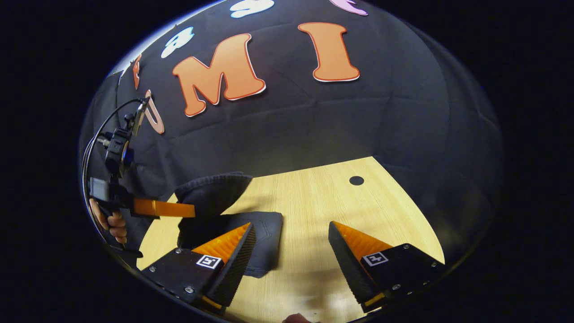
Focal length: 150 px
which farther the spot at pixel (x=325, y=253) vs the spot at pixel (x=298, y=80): The spot at pixel (x=298, y=80).
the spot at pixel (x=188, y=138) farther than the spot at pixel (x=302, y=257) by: 25.2 centimeters.
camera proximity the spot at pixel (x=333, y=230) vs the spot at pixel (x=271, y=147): The spot at pixel (x=333, y=230).
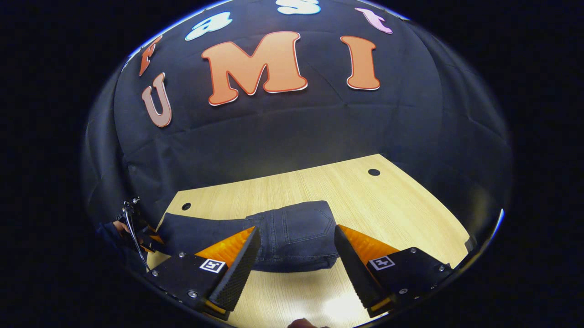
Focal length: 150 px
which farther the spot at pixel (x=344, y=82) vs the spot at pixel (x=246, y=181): The spot at pixel (x=246, y=181).
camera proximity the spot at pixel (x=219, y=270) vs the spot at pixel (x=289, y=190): The spot at pixel (x=219, y=270).
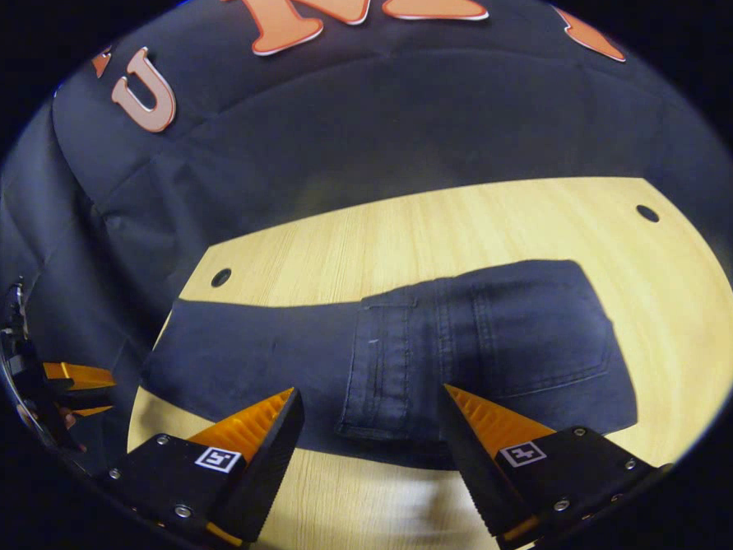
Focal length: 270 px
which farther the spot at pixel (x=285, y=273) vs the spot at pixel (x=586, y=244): The spot at pixel (x=285, y=273).
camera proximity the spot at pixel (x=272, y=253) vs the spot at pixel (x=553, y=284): The spot at pixel (x=553, y=284).
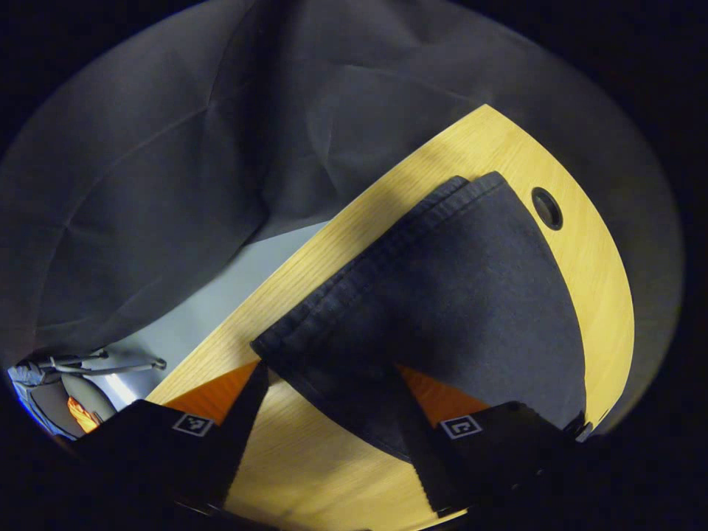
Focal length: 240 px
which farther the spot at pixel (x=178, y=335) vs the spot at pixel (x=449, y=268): The spot at pixel (x=178, y=335).
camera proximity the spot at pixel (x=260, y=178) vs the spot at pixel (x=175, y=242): The spot at pixel (x=175, y=242).
